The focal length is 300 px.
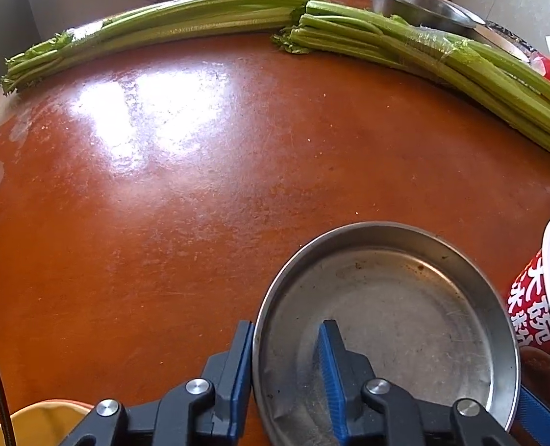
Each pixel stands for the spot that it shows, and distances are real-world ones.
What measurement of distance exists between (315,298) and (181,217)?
0.289 ft

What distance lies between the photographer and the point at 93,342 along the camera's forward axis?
12.6cm

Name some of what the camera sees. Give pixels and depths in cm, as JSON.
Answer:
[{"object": "shallow round steel plate", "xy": [385, 340], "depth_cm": 12.8}, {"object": "steel bowl", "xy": [419, 9], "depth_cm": 28.2}, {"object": "glossy red-brown round worktop", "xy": [145, 202], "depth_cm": 17.1}]

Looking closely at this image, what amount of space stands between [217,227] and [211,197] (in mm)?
21

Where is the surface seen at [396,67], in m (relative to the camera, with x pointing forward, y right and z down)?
(0.274, 0.127, -0.171)

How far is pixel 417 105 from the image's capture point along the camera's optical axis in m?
0.246

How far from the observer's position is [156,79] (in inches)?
9.55

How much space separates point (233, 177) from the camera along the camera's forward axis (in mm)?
184

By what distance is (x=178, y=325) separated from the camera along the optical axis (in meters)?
0.136

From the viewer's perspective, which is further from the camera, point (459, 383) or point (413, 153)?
point (413, 153)

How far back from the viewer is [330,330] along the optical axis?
0.109 metres

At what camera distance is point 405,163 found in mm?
202

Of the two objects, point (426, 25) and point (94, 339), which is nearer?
point (94, 339)

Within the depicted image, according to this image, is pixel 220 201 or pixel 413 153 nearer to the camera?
pixel 220 201

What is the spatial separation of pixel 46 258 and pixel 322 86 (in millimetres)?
251

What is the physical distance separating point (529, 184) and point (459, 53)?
5.81 inches

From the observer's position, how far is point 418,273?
5.71 inches

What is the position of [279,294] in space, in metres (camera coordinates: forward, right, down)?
(0.125, 0.002, 0.030)
